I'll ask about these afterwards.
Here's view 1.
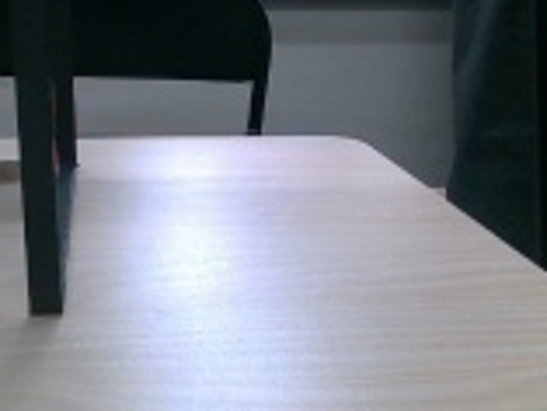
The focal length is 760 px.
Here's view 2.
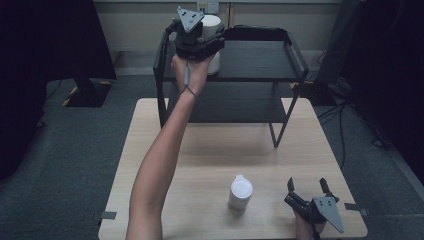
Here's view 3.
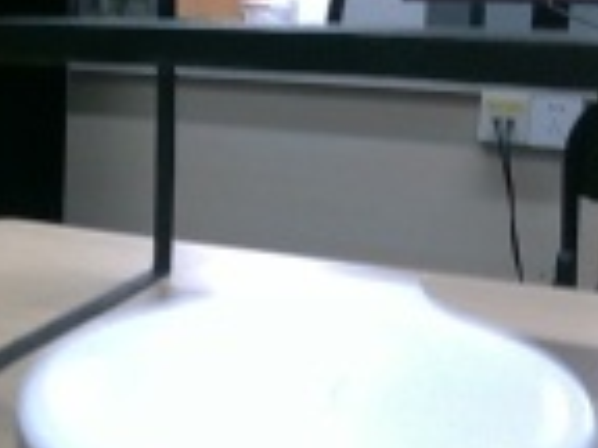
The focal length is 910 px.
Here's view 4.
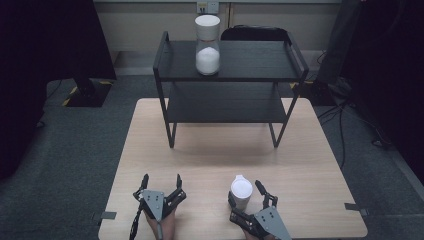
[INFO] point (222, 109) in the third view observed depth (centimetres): 163.4
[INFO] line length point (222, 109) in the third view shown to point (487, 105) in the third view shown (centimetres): 47.0
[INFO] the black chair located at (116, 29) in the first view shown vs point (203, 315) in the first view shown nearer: point (203, 315) in the first view shown
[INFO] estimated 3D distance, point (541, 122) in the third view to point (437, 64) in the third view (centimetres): 124.3
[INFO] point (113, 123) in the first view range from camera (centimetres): 144.0
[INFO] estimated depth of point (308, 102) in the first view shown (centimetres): 152.7
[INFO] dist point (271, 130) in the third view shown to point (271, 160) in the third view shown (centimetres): 5.1
